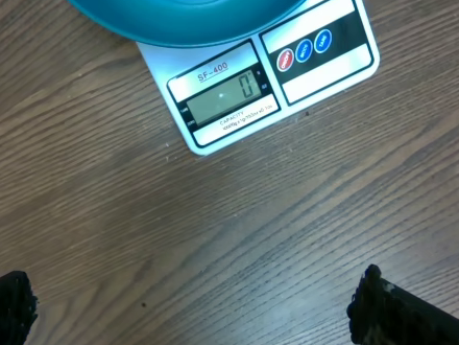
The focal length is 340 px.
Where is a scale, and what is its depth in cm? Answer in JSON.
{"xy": [236, 85], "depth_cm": 24.5}
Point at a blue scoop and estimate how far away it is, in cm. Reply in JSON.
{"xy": [167, 14], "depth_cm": 22.2}
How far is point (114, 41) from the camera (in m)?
0.262
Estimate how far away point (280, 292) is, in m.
0.292
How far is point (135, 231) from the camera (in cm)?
28.7
